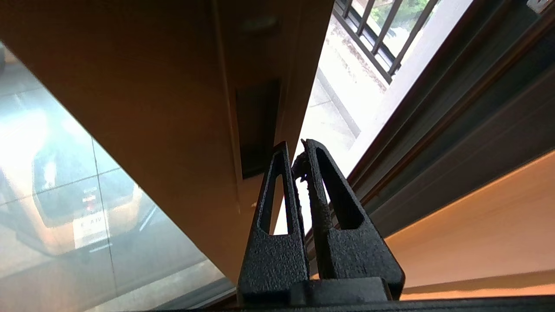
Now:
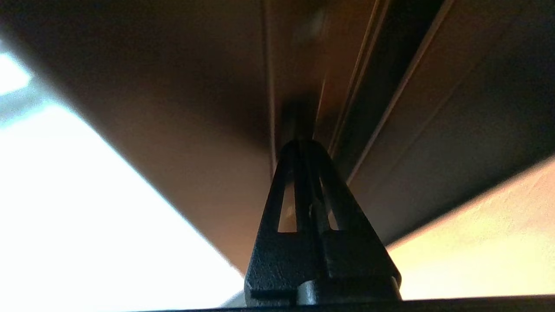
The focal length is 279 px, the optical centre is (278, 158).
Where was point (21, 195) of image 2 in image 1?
[62, 135]
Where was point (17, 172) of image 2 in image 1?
[60, 113]
